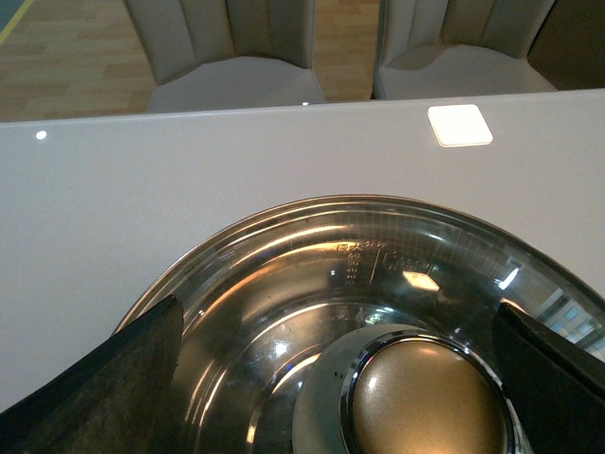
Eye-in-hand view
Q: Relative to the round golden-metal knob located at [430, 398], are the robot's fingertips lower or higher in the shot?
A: higher
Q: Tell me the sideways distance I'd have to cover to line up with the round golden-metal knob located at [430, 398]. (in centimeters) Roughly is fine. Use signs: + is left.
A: -2
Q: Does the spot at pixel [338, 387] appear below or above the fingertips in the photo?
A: below
